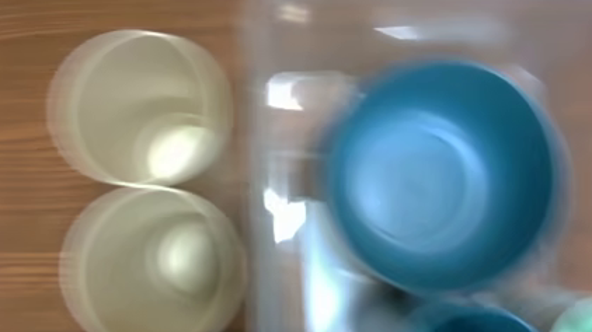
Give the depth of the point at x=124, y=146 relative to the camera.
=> About 327 millimetres
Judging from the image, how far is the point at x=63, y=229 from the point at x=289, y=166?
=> About 215 millimetres
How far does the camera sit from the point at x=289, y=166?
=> About 416 millimetres
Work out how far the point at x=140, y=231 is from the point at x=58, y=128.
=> About 166 millimetres
